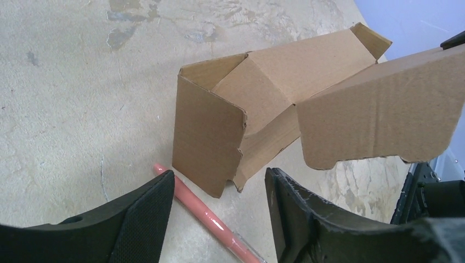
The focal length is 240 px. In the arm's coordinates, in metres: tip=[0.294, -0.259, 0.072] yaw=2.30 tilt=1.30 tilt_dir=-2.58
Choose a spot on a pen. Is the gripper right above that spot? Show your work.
Pen: pixel (197, 207)
Spot straight below the gripper: (187, 186)
Gap right in the picture ≈ 0.007 m
Gap up in the picture ≈ -0.017 m
Picture right, in the arm's axes = (cos(yaw), sin(yaw)) = (cos(2.30), sin(2.30)) = (-0.666, 0.746)
Picture up, in the arm's axes = (-sin(yaw), cos(yaw)) = (-0.746, -0.666)
Move = gap right × picture right + gap up × picture up = 0.007 × (-0.666, 0.746) + (-0.017) × (-0.746, -0.666) = (0.008, 0.017) m
Target = tip + move = (0.294, -0.259) + (0.008, 0.017) = (0.302, -0.242) m
Distance to move = √(0.008² + 0.017²) = 0.019 m
Lined up (within 0.02 m)? 0.019 < 0.02, so yes
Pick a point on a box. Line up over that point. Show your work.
Box: pixel (308, 89)
Spot straight below the gripper: (187, 186)
Gap right in the picture ≈ 0.048 m
Gap up in the picture ≈ 0.059 m
Picture right, in the arm's axes = (cos(yaw), sin(yaw)) = (cos(2.30), sin(2.30)) = (-0.666, 0.746)
Picture up, in the arm's axes = (-sin(yaw), cos(yaw)) = (-0.746, -0.666)
Move = gap right × picture right + gap up × picture up = 0.048 × (-0.666, 0.746) + 0.059 × (-0.746, -0.666) = (-0.076, -0.003) m
Target = tip + move = (0.294, -0.259) + (-0.076, -0.003) = (0.218, -0.262) m
Distance to move = √((-0.076)² + (-0.003)²) = 0.076 m
Lined up before the move (within 0.02 m)? 0.076 ≥ 0.02, so no
